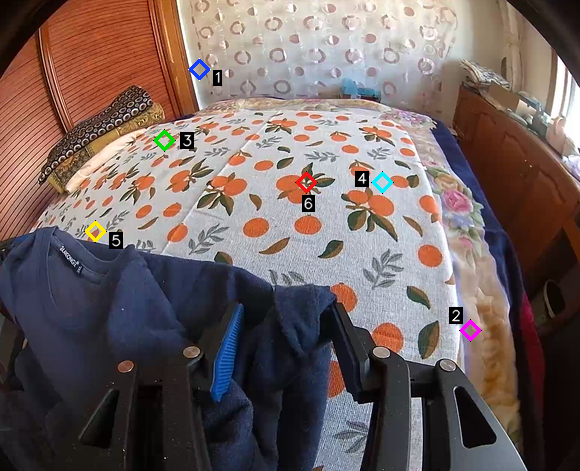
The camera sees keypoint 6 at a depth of 0.21 metres.
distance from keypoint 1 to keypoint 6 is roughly 2.38 metres
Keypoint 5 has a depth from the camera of 0.20 metres.
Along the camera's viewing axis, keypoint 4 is 0.21 metres out.
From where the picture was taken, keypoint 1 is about 1.73 metres away.
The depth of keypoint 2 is 0.32 metres.
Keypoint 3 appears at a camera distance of 0.34 metres.
